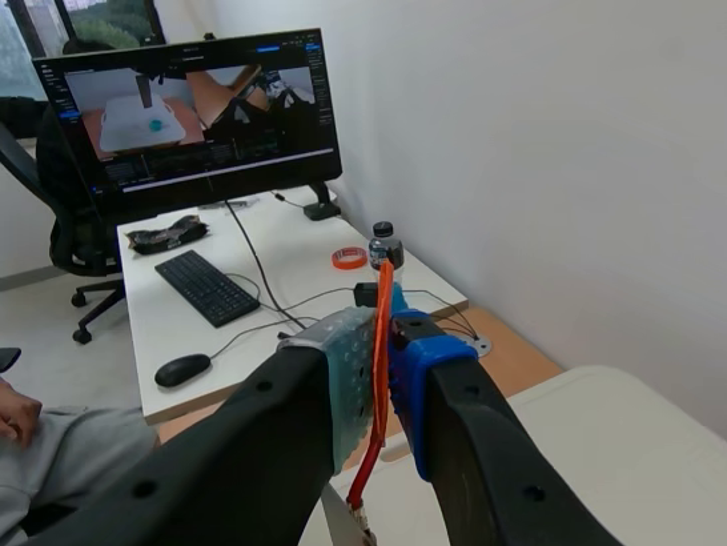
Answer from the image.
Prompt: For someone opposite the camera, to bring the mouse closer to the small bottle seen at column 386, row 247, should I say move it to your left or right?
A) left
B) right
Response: A

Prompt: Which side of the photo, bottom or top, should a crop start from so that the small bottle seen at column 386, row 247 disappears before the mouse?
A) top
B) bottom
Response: A

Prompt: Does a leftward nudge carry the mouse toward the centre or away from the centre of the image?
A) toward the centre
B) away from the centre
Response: B

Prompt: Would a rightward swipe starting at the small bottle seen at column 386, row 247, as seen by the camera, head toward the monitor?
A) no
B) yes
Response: A

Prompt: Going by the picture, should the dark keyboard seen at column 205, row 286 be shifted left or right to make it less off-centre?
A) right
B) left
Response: A

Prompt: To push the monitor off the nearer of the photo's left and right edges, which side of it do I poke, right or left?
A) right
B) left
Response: A

